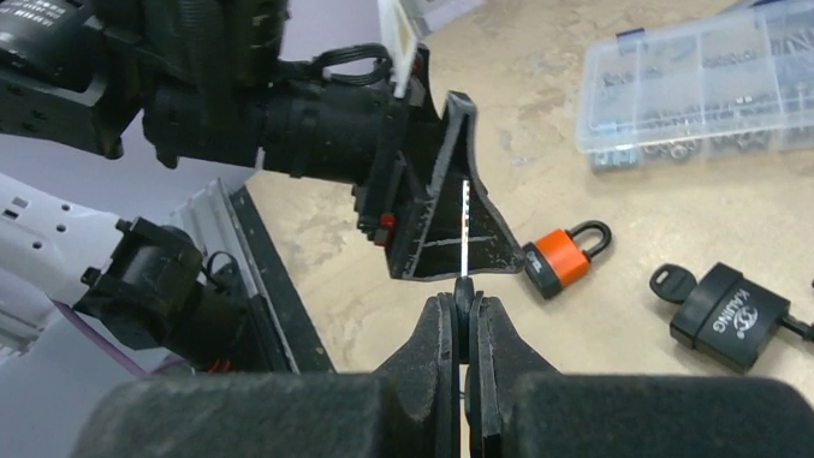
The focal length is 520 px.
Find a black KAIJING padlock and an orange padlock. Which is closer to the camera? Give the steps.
Black KAIJING padlock: pixel (729, 319), depth ≈ 30.6 cm
Orange padlock: pixel (559, 260), depth ≈ 39.0 cm
Comparison: 30.6 < 39.0
Closer to the camera: black KAIJING padlock
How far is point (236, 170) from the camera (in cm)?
72.3
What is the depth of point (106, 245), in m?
0.396
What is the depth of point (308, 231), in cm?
57.5
